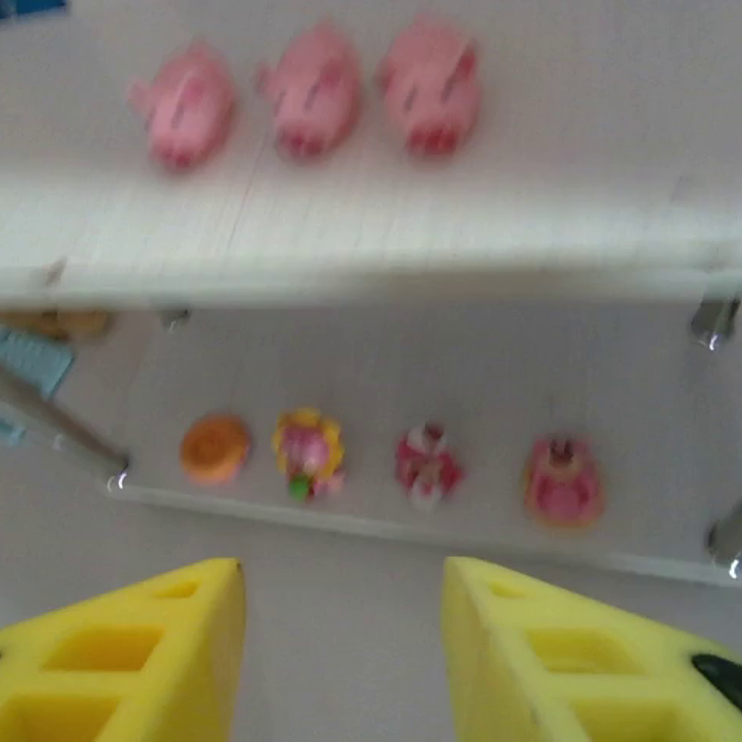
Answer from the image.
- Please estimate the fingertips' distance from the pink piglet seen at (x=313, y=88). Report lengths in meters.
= 0.166
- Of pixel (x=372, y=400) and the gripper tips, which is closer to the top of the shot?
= pixel (x=372, y=400)
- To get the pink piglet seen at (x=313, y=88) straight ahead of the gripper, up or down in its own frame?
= up
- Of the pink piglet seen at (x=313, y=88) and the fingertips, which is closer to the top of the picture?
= the pink piglet seen at (x=313, y=88)
